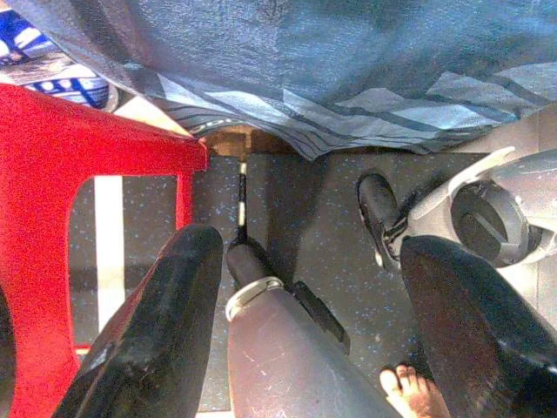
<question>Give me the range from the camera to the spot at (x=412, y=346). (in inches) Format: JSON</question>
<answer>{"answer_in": 28.1}</answer>
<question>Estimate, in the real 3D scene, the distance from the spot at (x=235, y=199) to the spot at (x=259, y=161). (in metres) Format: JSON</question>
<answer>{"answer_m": 0.086}</answer>
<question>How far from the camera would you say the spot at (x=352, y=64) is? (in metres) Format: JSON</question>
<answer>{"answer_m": 0.263}</answer>
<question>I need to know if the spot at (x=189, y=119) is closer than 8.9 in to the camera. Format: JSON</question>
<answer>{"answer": false}</answer>
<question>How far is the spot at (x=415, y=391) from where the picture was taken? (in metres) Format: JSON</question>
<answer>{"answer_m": 0.685}</answer>
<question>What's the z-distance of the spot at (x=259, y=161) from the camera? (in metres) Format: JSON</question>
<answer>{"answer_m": 0.665}</answer>
